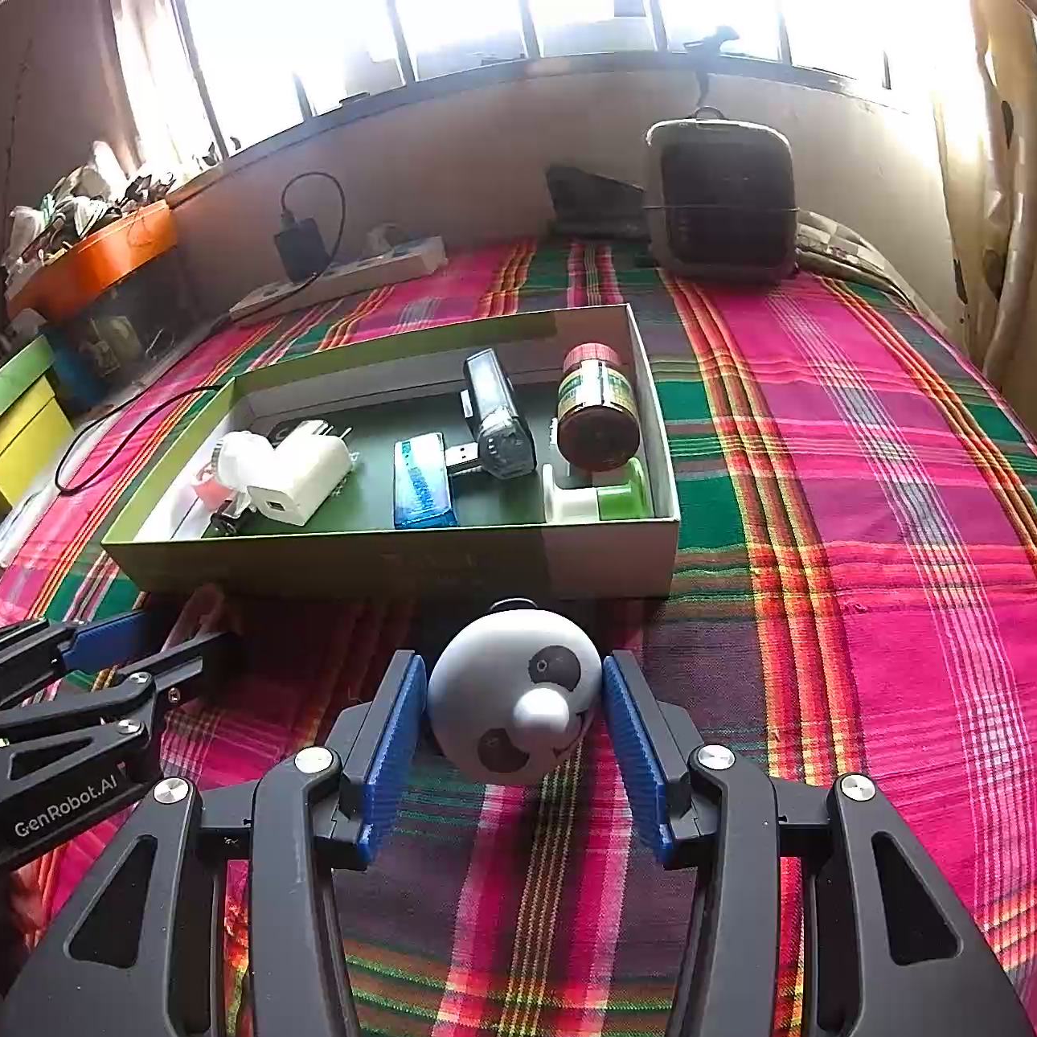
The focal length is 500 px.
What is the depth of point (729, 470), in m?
0.181
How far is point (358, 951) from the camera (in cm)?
9.1
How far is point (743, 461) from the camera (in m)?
0.183
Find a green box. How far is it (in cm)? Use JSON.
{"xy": [348, 549], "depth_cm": 14.6}
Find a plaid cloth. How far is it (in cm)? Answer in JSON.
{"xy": [897, 596], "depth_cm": 12.9}
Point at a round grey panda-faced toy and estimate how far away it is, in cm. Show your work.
Pixel: (513, 690)
Opposite edges: (445, 648), (578, 739)
Apparent size = sqrt((578 - 445)^2 + (739 - 648)^2) = 161 px
Physical size ≈ 3.7 cm
Distance = focal length * physical size / apparent size = 500 * 3.7 / 161 = 11.5 cm
